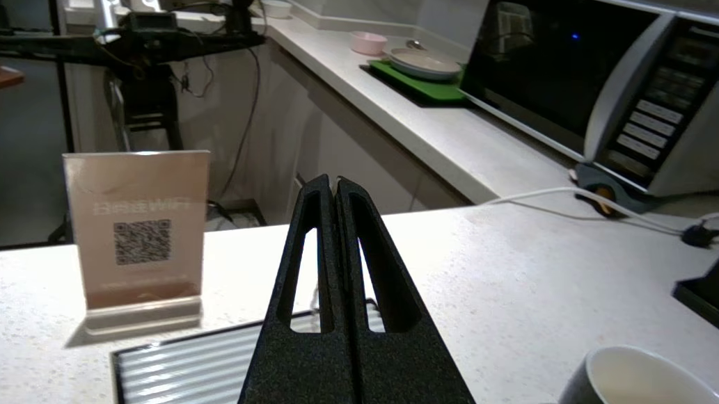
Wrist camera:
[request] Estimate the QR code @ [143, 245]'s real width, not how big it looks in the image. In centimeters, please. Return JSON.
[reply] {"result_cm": 4.3}
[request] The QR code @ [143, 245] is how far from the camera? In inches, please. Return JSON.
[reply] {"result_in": 14.8}
